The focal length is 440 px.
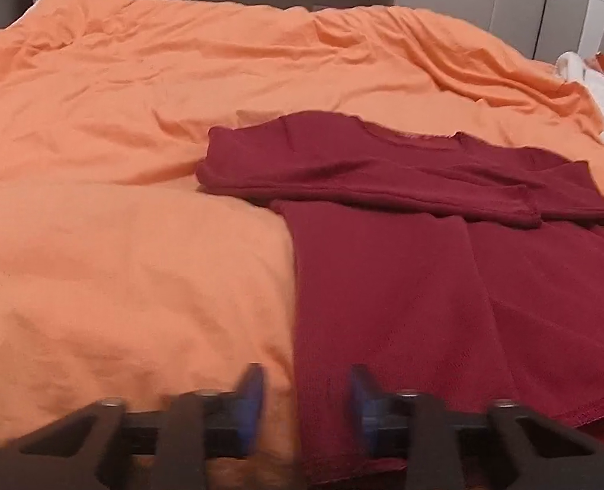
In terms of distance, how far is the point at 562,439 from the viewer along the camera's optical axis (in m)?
0.076

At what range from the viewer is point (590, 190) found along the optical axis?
52.3cm

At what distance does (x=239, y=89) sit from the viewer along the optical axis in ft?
2.379

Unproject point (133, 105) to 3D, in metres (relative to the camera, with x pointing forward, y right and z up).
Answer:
(0.621, -0.258, 0.216)

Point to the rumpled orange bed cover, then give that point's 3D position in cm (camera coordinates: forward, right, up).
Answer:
[36,216], at (22.9, -15.7, 1.9)

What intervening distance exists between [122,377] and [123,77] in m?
0.808

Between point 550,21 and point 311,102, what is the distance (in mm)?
1846

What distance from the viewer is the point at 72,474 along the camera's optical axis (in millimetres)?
61

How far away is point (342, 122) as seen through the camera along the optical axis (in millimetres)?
581

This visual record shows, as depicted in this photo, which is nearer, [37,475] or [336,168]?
[37,475]

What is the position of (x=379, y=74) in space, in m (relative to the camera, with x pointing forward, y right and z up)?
(0.899, 0.166, 0.371)

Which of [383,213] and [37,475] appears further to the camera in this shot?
[383,213]

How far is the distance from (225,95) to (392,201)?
0.422 metres

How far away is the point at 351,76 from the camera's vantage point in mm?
860

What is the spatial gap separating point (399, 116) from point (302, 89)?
18.0 centimetres

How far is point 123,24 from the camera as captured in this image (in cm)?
108.5

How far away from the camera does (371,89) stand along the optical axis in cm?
80.1

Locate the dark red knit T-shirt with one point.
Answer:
(451, 263)

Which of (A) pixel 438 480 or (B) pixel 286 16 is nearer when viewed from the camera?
(A) pixel 438 480
